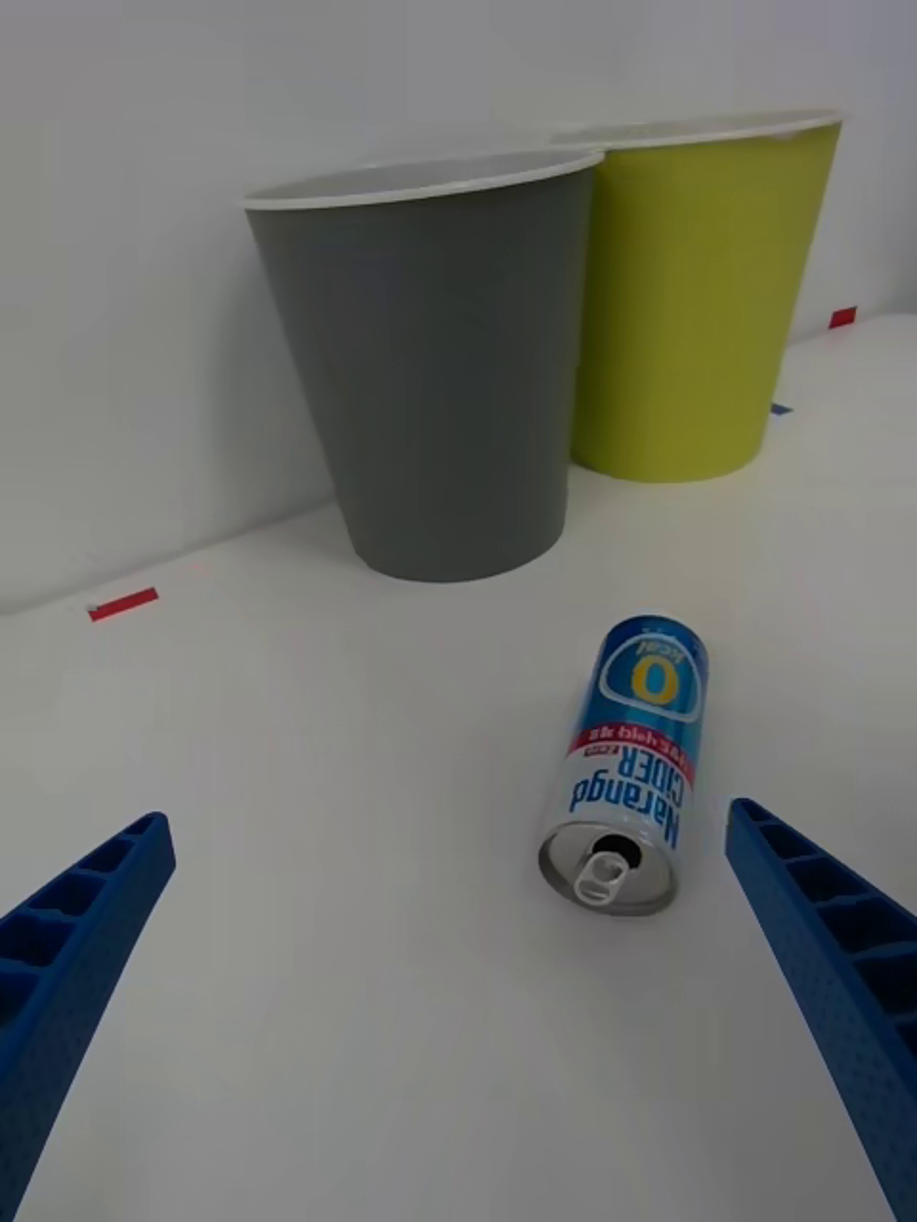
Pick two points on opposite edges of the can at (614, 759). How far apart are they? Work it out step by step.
Real span ≈ 5.0 cm
Opposite edges: (569, 748), (695, 781)
Apparent span = sqrt((695 - 569)^2 + (781 - 748)^2) = 130 px
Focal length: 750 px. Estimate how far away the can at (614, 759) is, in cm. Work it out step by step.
Distance = focal length * real span / apparent span = 750 * 5.0 / 130 = 28.8 cm
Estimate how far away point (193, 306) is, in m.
0.493
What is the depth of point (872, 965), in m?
0.095
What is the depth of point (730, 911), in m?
0.277
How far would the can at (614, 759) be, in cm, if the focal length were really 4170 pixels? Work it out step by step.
Distance = focal length * real span / apparent span = 4170 * 5.0 / 130 = 160.4 cm
